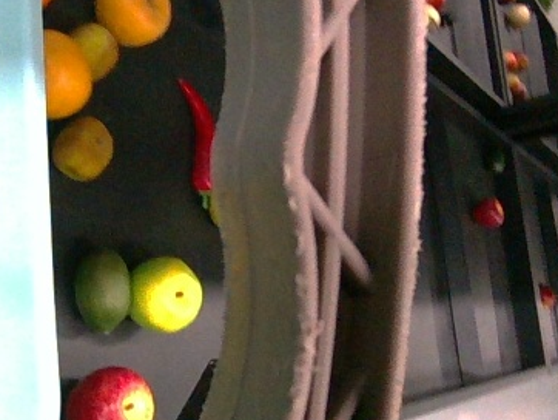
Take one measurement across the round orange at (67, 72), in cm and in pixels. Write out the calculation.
True size ≈ 7.0 cm
Edges: (66, 36), (69, 115)
Apparent size = √((69 − 66)² + (115 − 36)²) = 79 px
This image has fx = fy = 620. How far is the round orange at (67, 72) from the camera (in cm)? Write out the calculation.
Depth = focal length × true size / apparent size = 620 × 7.0 / 79 = 54.9 cm
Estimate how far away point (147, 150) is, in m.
0.65
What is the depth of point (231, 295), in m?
0.07
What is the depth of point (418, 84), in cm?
6.8
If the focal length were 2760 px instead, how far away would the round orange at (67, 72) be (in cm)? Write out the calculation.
Depth = focal length × true size / apparent size = 2760 × 7.0 / 79 = 244.6 cm
